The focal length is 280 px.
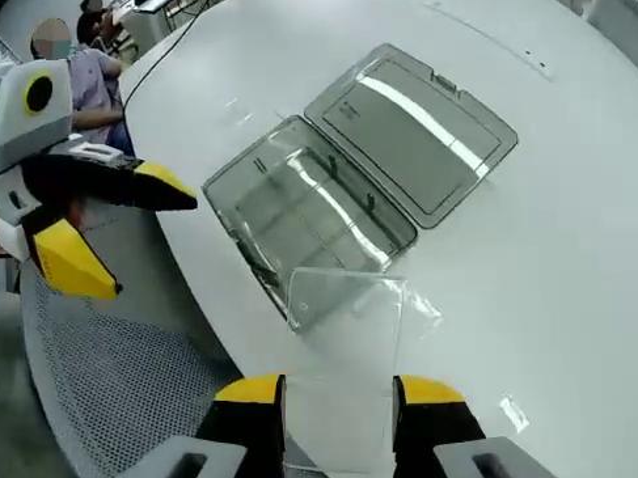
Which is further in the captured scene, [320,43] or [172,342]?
[320,43]

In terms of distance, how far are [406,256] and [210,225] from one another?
0.203 meters

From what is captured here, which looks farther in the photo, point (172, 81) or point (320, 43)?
point (172, 81)

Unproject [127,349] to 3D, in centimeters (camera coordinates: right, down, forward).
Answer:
(-18.8, 10.3, 20.5)

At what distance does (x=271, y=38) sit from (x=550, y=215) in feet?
1.587

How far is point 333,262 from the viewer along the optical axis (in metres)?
0.244

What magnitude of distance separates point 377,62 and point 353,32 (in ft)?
0.628

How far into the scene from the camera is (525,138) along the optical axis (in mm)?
245

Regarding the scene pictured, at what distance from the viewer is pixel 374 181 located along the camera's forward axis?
21.2cm

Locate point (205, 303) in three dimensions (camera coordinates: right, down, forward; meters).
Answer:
(-0.116, 0.064, 0.258)

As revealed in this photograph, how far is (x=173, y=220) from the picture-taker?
11.65 inches

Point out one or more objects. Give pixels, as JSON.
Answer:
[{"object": "clear divider", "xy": [341, 328]}, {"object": "open clear fixture box", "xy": [315, 202]}, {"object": "white round table", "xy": [570, 236]}]

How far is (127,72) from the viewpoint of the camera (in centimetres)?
48.5

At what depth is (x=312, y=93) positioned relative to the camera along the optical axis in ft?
1.025

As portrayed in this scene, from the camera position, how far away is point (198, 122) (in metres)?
0.340

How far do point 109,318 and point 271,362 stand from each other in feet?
0.570

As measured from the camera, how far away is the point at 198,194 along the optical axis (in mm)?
299

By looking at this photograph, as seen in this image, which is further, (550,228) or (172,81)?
(172,81)
